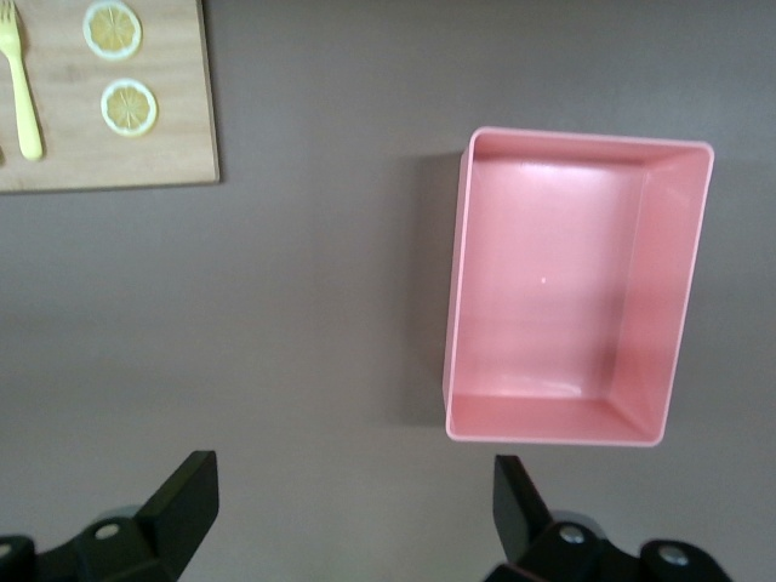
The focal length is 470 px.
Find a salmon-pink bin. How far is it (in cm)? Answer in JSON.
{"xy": [577, 224], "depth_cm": 56.0}
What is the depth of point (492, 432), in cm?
51.2
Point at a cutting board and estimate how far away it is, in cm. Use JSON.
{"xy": [85, 157], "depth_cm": 52.3}
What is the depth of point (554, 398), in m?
0.60
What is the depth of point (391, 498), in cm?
62.6
